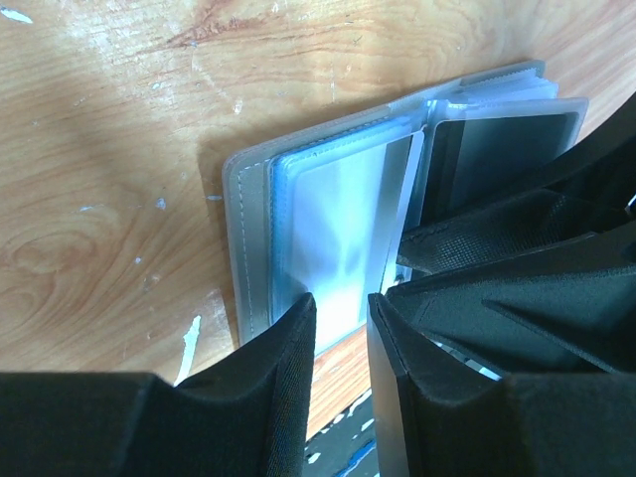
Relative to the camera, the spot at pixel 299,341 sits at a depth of ten centimetres.
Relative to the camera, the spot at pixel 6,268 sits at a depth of nine centimetres.
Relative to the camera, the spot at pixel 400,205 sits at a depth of sixteen centimetres.
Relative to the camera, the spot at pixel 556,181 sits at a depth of fifteen centimetres.
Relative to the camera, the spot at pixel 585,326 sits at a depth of thirteen centimetres.
